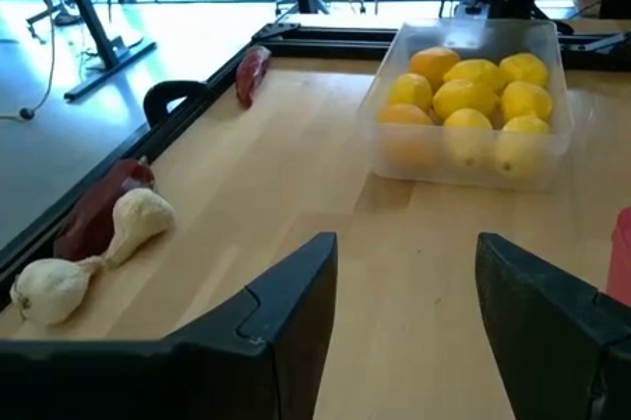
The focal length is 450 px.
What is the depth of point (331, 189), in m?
0.435
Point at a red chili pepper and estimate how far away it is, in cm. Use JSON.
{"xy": [256, 62], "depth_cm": 61.0}
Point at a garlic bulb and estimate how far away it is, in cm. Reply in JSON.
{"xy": [144, 216], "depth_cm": 37.8}
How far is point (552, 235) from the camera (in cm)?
36.7
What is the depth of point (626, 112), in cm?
49.6
